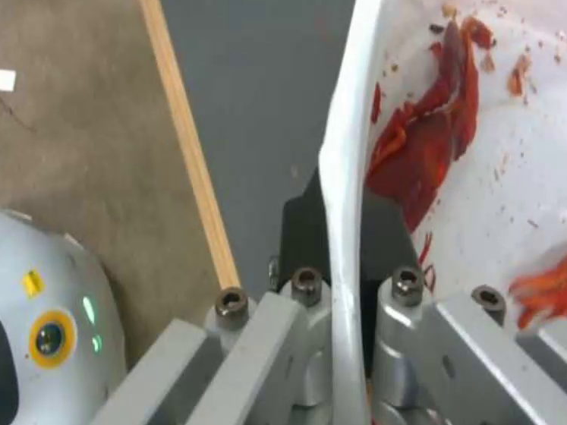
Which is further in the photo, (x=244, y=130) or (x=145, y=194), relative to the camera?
(x=145, y=194)

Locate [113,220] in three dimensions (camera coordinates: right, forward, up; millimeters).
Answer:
(-479, 1067, -15)

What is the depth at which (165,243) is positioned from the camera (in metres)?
1.071

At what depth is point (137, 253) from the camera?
1064 mm

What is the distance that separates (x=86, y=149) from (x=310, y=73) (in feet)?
3.156

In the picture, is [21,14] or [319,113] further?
[21,14]

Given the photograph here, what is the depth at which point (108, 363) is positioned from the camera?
0.837m

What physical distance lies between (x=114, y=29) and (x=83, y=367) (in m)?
0.736

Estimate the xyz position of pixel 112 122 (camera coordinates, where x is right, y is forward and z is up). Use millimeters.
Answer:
(-495, 1089, 198)

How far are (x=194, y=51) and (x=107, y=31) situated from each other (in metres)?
0.962

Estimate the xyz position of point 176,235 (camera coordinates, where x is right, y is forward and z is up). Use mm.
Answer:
(-304, 1074, -48)

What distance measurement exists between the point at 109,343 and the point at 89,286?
0.346 ft

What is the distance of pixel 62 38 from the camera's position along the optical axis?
1.101 metres

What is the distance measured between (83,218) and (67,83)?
0.304m

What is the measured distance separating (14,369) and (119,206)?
0.415 metres

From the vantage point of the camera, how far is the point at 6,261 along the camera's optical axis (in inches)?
30.31

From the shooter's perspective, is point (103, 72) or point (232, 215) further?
point (103, 72)

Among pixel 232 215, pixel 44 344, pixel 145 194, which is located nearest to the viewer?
pixel 232 215

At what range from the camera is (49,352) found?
2.467ft

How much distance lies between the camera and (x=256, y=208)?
30.2 centimetres

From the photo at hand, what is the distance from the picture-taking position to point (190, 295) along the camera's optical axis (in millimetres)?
1061

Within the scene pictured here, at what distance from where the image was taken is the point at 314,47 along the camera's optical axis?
32.1 centimetres

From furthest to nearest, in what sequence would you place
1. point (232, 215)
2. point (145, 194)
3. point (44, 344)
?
point (145, 194)
point (44, 344)
point (232, 215)
